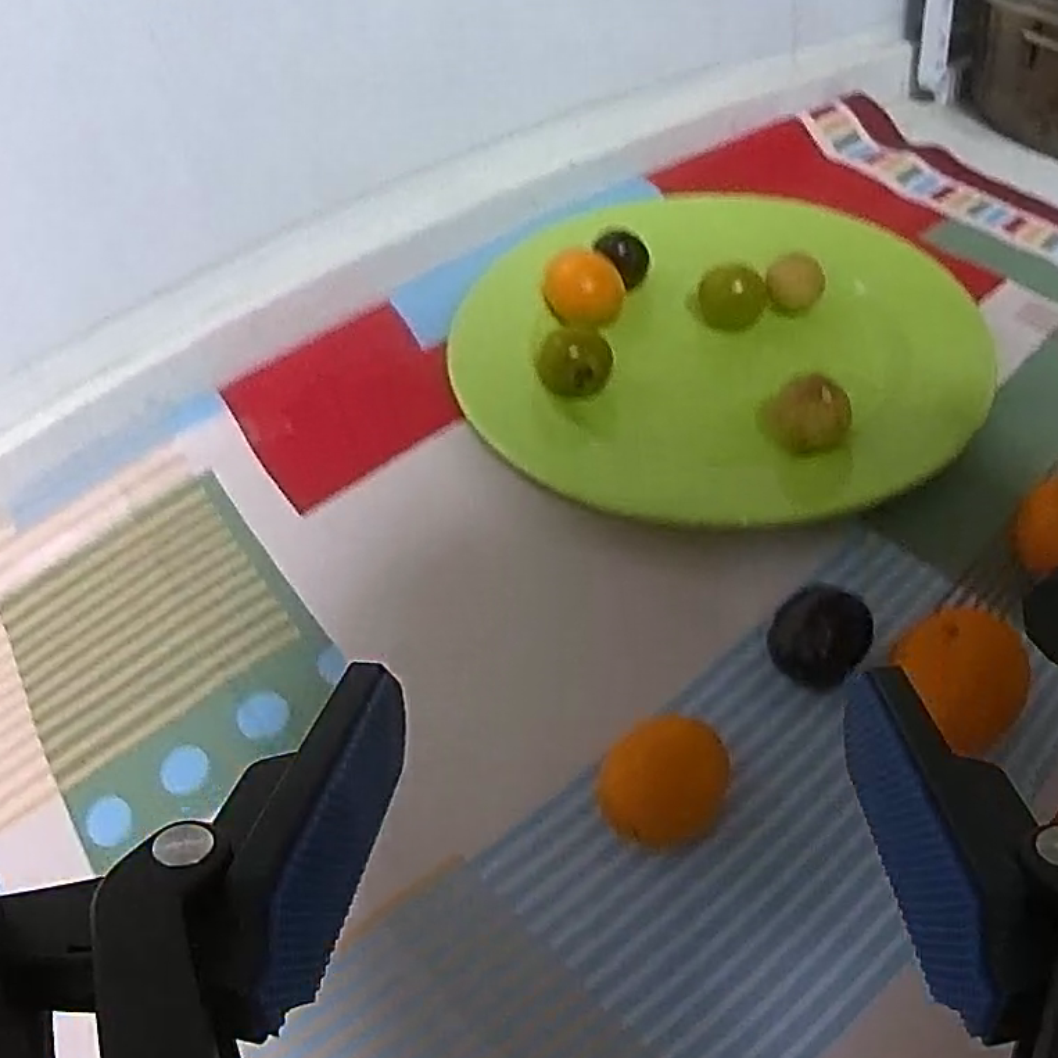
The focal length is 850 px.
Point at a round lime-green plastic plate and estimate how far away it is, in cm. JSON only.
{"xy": [669, 443], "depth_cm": 30.9}
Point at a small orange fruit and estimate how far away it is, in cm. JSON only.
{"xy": [968, 669], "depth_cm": 20.3}
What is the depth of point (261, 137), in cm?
30.6
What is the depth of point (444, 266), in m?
0.382
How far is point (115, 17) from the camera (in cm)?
23.7
